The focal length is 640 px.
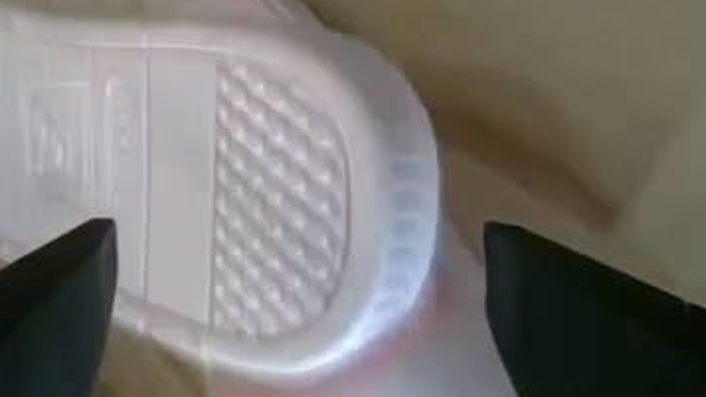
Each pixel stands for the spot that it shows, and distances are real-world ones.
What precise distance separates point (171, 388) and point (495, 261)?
0.606ft

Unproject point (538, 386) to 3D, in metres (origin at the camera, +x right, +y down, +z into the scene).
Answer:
(0.025, 0.026, 0.096)

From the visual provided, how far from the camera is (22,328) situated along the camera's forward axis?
0.07m

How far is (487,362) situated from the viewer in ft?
0.56

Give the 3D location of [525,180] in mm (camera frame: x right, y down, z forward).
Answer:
(44, -5, 178)

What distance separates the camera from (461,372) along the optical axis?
0.549 ft

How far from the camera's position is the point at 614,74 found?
0.17m

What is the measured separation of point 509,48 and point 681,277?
6.9 centimetres

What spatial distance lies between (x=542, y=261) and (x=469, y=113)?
97 mm

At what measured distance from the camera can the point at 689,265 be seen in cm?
16.0

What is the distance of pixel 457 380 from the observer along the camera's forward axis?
0.548 ft

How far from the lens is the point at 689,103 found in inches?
6.26

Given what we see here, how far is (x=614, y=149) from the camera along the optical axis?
167 mm

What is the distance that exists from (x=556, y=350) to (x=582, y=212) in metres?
0.09

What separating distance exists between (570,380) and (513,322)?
1.3 cm

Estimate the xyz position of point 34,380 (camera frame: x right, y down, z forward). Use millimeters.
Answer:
(-36, 21, 70)

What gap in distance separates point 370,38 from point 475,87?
38mm

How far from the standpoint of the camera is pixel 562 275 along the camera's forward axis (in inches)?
3.55
